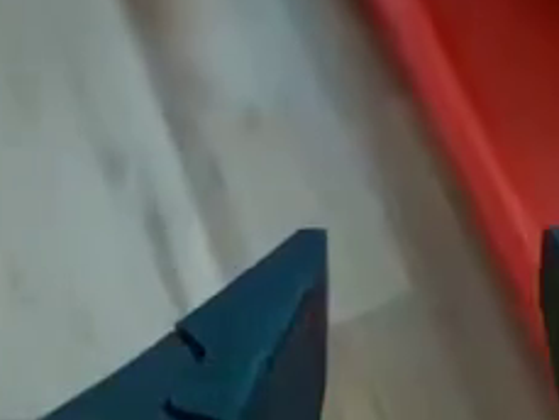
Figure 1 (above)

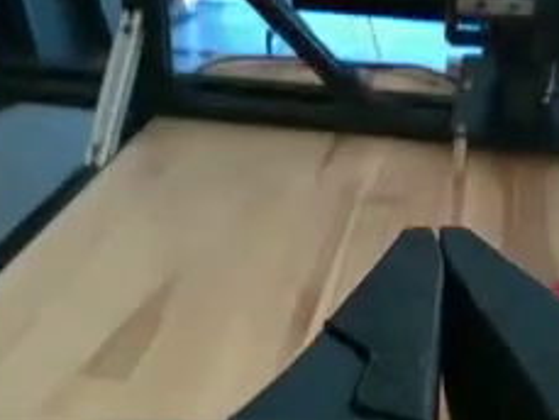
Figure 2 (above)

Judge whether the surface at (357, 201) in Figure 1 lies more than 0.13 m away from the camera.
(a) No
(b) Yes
(b)
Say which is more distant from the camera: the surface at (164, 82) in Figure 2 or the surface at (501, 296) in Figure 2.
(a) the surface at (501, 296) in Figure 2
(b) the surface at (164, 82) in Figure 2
(b)
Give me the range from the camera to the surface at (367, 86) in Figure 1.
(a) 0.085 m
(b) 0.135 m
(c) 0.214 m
(c)
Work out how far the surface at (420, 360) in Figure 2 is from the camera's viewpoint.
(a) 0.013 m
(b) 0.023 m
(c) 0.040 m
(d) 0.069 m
(d)
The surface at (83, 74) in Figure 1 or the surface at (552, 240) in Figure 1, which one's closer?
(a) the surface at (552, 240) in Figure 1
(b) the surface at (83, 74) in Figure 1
(a)
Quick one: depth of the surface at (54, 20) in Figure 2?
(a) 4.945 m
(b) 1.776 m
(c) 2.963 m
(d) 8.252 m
(c)
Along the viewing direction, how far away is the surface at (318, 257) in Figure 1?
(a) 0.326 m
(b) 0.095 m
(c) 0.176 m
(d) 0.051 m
(b)
